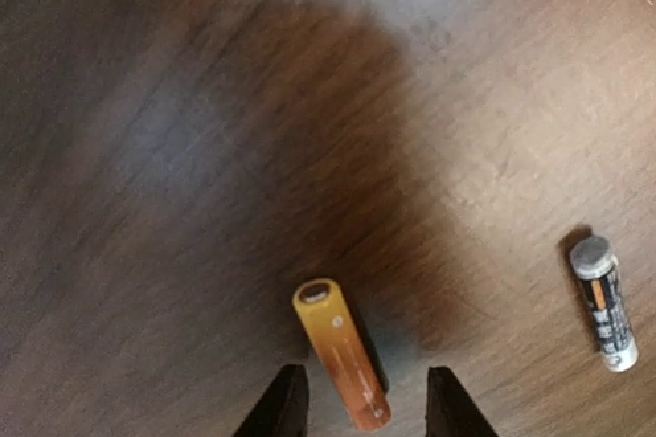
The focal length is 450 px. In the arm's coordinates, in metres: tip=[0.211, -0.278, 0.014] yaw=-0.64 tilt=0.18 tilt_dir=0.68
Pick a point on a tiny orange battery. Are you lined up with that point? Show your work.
Tiny orange battery: pixel (319, 303)
Going straight down, the gripper lands at: (366, 386)
Error right in the image ≈ -0.010 m
Error up in the image ≈ 0.024 m
Image right, in the arm's axes = (cos(yaw), sin(yaw)) = (cos(-0.64), sin(-0.64)) = (0.802, -0.597)
Image up, in the arm's axes = (-sin(yaw), cos(yaw)) = (0.597, 0.802)
Move = error right × image right + error up × image up = -0.010 × (0.802, -0.597) + 0.024 × (0.597, 0.802) = (0.006, 0.025) m
Goal = tip + move = (0.211, -0.278) + (0.006, 0.025) = (0.217, -0.253) m
Length of the move = √(0.006² + 0.025²) = 0.026 m
Lined up (within 0.02 m)? 0.026 ≥ 0.02, so no
